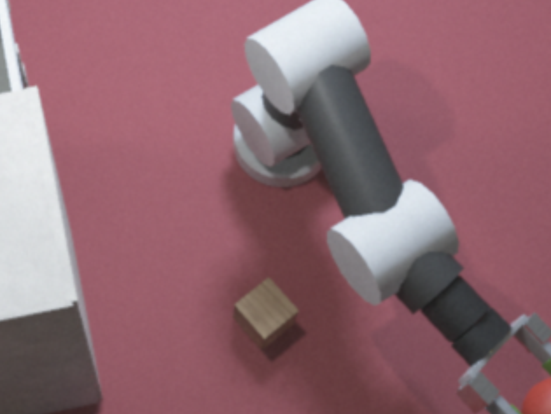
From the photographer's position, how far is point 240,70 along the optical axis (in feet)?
5.16

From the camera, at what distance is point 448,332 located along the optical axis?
4.053 feet

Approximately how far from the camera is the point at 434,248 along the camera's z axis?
4.045ft

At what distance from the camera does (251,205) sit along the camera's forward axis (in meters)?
1.50

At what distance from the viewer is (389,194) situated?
123.7 centimetres

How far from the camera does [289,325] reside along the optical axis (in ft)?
4.71

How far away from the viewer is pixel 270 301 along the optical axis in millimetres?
1399
